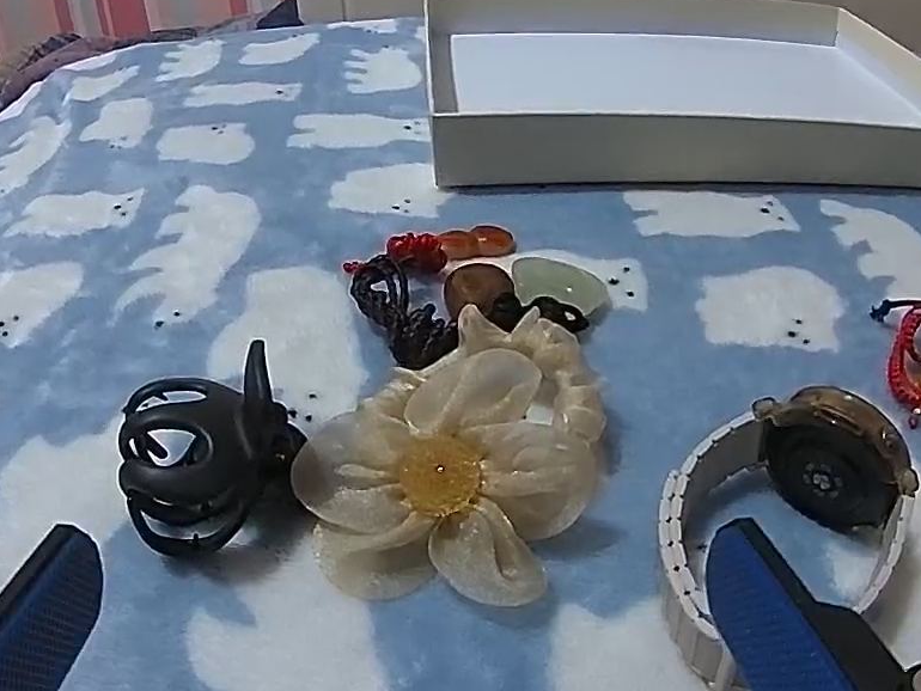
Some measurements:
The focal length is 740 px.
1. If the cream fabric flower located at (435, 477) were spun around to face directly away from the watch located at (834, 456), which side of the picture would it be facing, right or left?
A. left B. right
A. left
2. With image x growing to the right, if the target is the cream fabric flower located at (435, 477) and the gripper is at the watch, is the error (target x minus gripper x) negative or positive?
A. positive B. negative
B. negative
